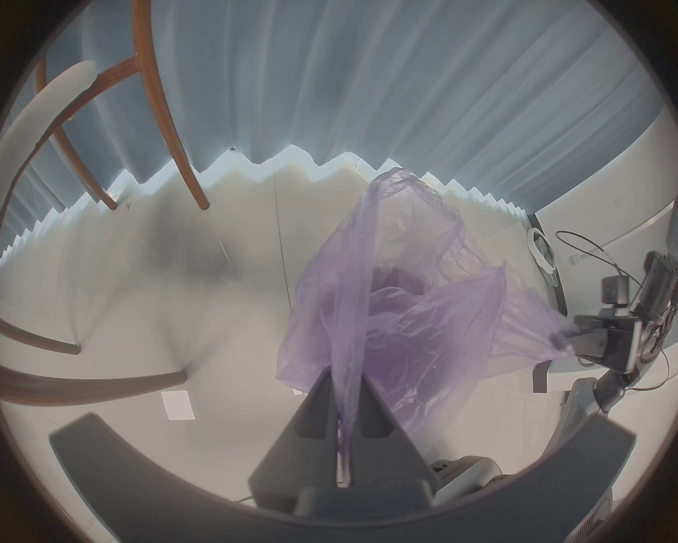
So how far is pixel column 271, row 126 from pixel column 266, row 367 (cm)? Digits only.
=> 58.8
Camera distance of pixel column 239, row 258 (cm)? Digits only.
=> 41.0
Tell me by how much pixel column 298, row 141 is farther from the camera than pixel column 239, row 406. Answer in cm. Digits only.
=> 20.1
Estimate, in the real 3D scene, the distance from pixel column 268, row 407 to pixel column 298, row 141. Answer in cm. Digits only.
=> 73.8
